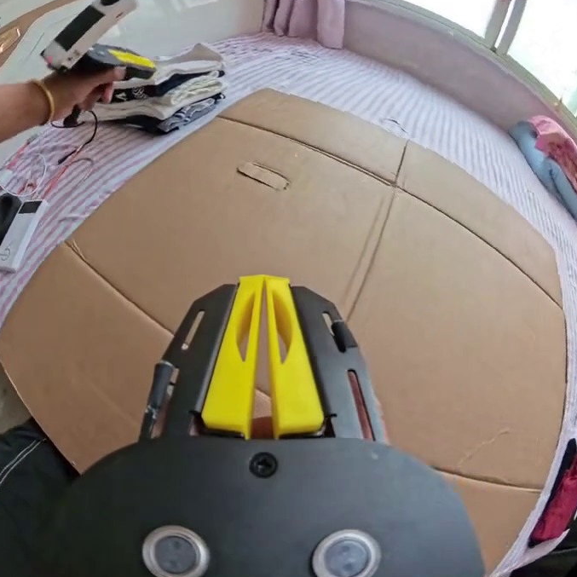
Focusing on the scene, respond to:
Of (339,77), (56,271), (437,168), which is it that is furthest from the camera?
(339,77)

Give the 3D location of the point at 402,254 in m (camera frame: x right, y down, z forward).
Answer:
(0.245, -0.071, 0.478)

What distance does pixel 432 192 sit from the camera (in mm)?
590

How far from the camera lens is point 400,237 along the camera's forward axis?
1.632 ft

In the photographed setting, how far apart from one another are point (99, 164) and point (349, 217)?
0.701 meters

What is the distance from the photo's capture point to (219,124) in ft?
1.960

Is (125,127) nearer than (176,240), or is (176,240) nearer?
(176,240)

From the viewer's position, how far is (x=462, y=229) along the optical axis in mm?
547

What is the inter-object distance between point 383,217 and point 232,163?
15.08 inches

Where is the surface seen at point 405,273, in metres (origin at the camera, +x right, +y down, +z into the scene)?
(0.240, -0.030, 0.460)

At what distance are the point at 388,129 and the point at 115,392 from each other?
1085 mm

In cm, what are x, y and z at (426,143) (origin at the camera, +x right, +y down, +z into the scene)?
(55.7, -55.6, 75.3)

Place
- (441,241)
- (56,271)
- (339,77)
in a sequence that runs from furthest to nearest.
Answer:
(339,77) → (441,241) → (56,271)

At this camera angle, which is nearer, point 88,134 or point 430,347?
point 430,347

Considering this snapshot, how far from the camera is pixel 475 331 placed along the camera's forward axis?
42.8 cm

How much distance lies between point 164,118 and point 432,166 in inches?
33.32

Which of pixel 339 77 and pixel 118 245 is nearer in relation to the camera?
pixel 118 245

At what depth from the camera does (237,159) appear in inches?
20.95

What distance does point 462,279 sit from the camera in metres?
0.477

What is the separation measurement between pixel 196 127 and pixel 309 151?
1.181 ft

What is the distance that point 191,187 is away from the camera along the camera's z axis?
0.477 metres

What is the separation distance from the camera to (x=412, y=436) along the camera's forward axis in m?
0.329

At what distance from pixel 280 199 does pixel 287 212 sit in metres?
0.039
